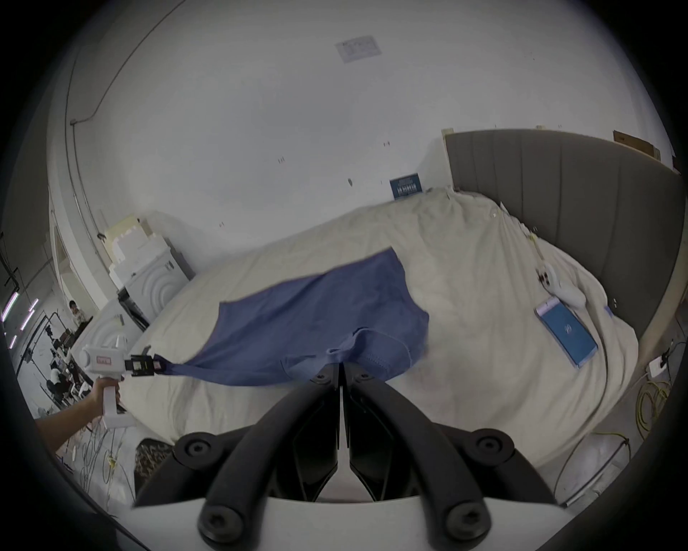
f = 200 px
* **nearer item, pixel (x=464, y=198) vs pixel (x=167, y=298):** Pixel (x=464, y=198).
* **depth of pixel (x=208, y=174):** 1098 millimetres.
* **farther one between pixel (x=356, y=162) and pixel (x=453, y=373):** Pixel (x=356, y=162).
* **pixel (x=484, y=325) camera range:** 305 millimetres.
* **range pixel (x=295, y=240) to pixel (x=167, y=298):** 1207 millimetres.
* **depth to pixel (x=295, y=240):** 1092 millimetres.
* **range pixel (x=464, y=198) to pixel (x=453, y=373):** 721 millimetres.
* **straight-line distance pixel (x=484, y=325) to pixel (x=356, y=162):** 1065 millimetres.
